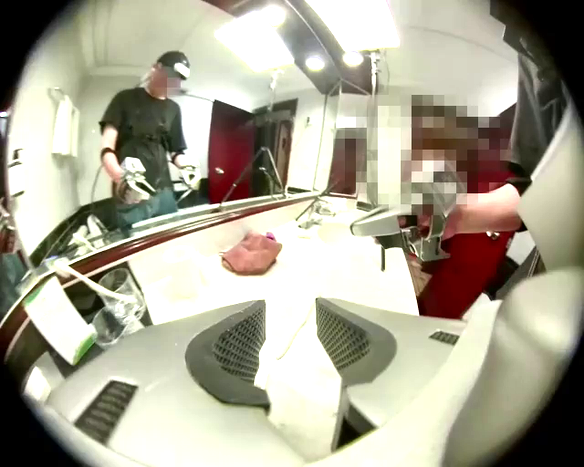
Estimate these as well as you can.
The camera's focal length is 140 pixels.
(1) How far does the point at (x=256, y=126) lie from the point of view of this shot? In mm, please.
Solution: 1698
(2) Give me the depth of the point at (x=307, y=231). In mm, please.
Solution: 686
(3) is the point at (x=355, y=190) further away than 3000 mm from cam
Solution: no
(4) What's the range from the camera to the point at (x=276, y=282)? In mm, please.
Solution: 350
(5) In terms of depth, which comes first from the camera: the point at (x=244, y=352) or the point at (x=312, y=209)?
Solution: point at (x=244, y=352)
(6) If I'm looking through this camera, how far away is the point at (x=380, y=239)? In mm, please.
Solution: 220
